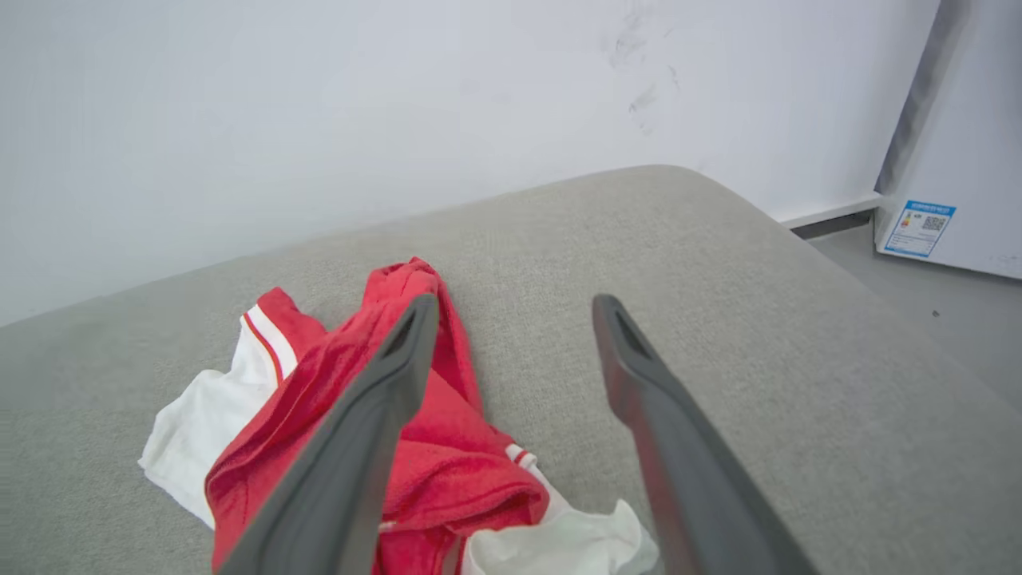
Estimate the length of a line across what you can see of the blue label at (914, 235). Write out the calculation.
Physical size ≈ 11.0 cm
Endpoints: (903, 255), (933, 202)
Apparent size = √((933 − 903)² + (255 − 202)²) = 61 px
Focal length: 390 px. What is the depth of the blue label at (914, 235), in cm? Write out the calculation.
Depth = focal length × physical size / apparent size = 390 × 11.0 / 61 = 70.3 cm
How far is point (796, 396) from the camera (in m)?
0.213
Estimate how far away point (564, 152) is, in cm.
63.7
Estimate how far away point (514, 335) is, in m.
0.275
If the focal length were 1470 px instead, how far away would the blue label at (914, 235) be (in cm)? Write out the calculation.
Depth = focal length × physical size / apparent size = 1470 × 11.0 / 61 = 265.1 cm
